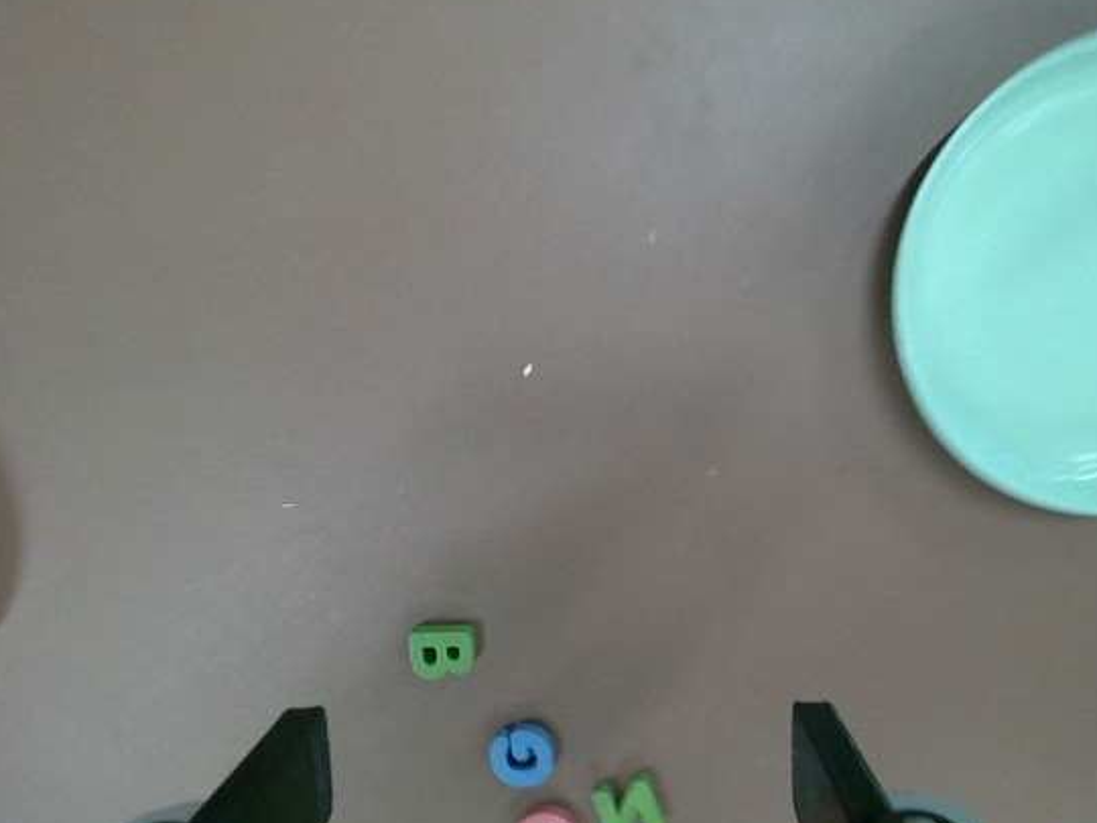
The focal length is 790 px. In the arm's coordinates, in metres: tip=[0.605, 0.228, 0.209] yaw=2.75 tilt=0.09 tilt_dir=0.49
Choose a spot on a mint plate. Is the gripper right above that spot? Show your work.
Mint plate: at (1095, 267)
Where the gripper would land: (610, 475)
Offset right in the picture ≈ 0.215 m
Offset up in the picture ≈ 0.095 m
Picture right, in the arm's axes = (cos(yaw), sin(yaw)) = (cos(2.75), sin(2.75)) = (-0.924, 0.382)
Picture up, in the arm's axes = (-sin(yaw), cos(yaw)) = (-0.382, -0.924)
Move = offset right · picture right + offset up · picture up = 0.215 · (-0.924, 0.382) + 0.095 · (-0.382, -0.924) = (-0.235, -0.006) m
Goal = tip + move = (0.605, 0.228) + (-0.235, -0.006) = (0.370, 0.222) m
Distance to move = √((-0.235)² + (-0.006)²) = 0.235 m
Lined up (within 0.02 m)? 0.235 ≥ 0.02, so no
